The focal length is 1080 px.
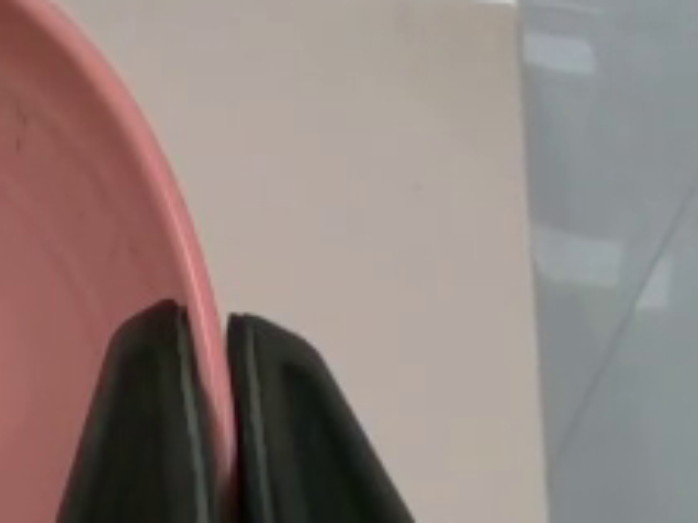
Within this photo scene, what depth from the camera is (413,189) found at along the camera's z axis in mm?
654

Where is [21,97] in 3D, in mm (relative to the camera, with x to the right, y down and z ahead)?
(-45, -23, 147)

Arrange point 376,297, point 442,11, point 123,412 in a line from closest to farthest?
point 123,412 → point 376,297 → point 442,11

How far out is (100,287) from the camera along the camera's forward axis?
5.43 inches

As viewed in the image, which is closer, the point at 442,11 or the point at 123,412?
the point at 123,412

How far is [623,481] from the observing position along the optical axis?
1.05 m

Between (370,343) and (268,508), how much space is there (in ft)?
1.50

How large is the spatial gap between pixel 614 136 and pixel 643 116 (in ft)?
0.07

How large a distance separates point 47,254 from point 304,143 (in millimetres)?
527

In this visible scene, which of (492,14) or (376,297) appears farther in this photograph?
(492,14)

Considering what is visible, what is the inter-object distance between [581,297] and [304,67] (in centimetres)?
33.2

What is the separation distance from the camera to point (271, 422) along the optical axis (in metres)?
0.10

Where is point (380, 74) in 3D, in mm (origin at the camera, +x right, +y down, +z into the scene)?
(15, -118, 714)

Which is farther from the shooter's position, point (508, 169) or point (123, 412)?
point (508, 169)

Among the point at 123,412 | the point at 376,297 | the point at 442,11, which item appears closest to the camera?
the point at 123,412

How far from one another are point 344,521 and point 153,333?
0.03m

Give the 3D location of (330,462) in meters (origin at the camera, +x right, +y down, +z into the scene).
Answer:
(-0.002, 0.019, 0.102)

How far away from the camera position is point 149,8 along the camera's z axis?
0.72 m

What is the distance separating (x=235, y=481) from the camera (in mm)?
103

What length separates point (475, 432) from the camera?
518mm

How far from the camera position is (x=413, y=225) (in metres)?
0.63

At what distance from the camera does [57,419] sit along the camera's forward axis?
13.9 cm
